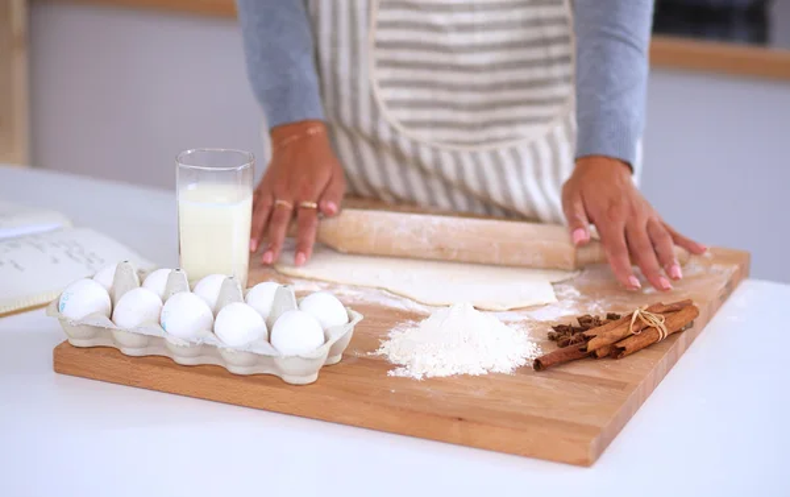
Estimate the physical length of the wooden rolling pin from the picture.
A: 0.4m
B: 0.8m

A: 0.4m

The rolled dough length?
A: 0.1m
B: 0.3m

B: 0.3m

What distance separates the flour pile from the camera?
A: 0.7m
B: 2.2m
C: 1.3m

C: 1.3m

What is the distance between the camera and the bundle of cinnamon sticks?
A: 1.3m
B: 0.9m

A: 1.3m

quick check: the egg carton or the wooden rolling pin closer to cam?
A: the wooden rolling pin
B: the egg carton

B: the egg carton

